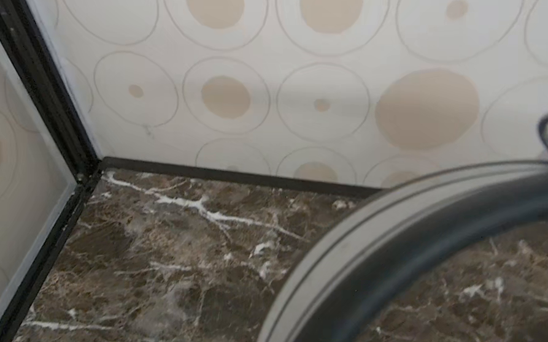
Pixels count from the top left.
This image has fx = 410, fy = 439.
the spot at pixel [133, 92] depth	48.7cm
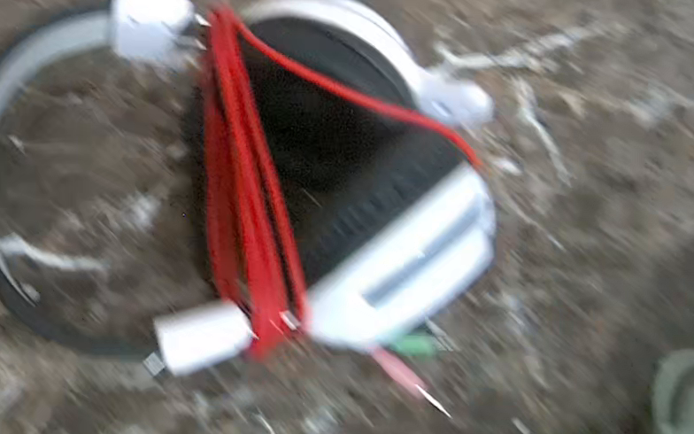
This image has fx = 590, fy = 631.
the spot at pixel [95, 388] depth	24.9cm
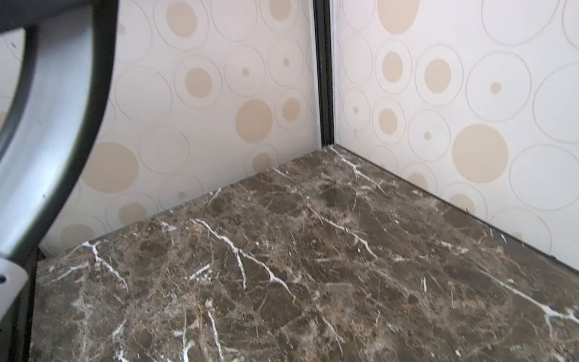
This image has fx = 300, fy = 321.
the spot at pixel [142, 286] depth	50.5cm
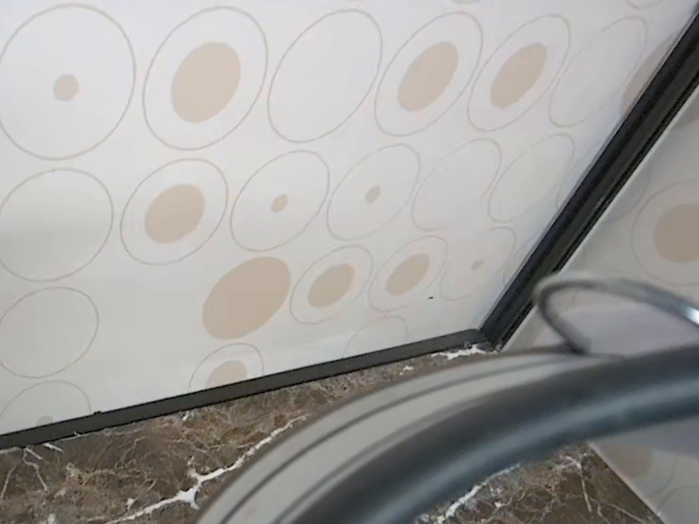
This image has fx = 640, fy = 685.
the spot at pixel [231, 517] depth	7.6cm
